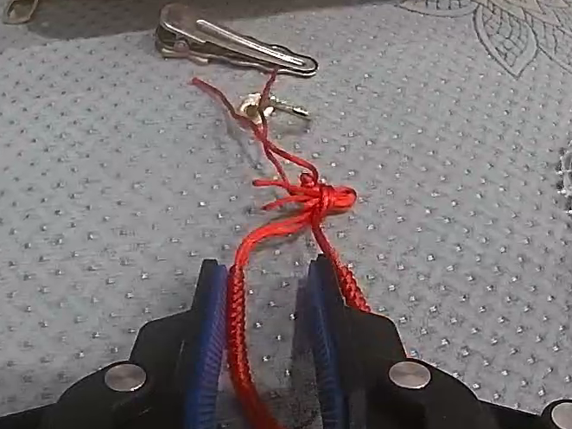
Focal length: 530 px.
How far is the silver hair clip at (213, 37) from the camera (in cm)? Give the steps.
Physical size: about 5.2 cm
Opposite edges: (157, 27), (305, 55)
Size in pixels = sqrt((305 - 157)^2 + (55 - 27)^2) = 151 px
Depth = focal length * physical size / size in pixels = 530 * 5.2 / 151 = 18.3 cm
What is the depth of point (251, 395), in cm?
10.9
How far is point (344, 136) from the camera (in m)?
0.16
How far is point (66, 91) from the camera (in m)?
0.17
